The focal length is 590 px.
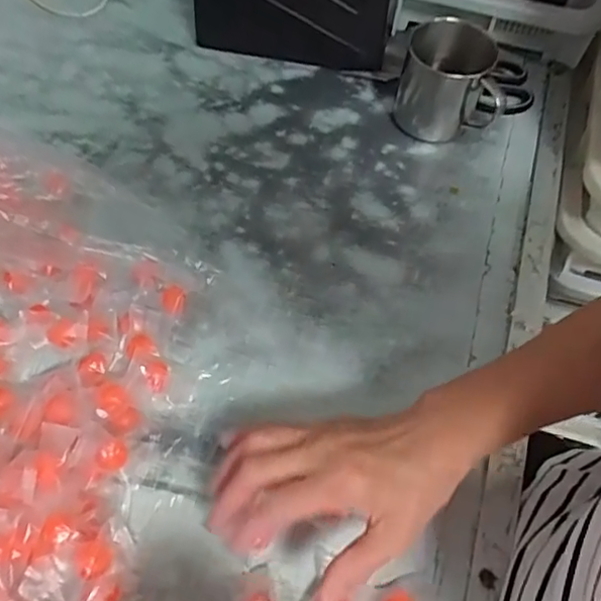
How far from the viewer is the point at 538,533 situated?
0.368 meters

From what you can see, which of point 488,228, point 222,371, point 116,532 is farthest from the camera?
point 488,228

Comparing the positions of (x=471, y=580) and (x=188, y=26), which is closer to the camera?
(x=471, y=580)

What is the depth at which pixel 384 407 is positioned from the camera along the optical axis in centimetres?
43.6

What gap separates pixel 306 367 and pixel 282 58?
37.2cm

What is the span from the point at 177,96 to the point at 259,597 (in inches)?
19.01

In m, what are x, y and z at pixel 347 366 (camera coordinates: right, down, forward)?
(0.036, 0.051, 0.454)

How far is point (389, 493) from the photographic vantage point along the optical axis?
31.9cm

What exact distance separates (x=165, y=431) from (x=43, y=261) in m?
0.165

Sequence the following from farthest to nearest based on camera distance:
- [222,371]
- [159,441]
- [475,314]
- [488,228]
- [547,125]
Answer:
1. [547,125]
2. [488,228]
3. [475,314]
4. [222,371]
5. [159,441]

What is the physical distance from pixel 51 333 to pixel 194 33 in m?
0.384

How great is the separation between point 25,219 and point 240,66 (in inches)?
12.07

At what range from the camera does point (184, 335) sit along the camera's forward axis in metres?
0.456

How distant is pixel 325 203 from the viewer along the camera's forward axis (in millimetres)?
548

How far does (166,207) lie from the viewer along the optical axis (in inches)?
20.39

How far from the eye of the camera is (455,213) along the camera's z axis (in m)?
0.549

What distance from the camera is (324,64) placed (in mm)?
647

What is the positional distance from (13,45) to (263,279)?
16.02 inches

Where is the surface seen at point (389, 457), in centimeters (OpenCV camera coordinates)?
(4.9, 8.7, 32.4)

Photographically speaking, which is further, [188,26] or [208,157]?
[188,26]

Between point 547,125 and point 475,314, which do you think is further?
point 547,125

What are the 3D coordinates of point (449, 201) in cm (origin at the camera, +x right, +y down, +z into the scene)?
(13.8, -9.0, 55.7)

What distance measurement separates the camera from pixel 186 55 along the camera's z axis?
2.122 feet
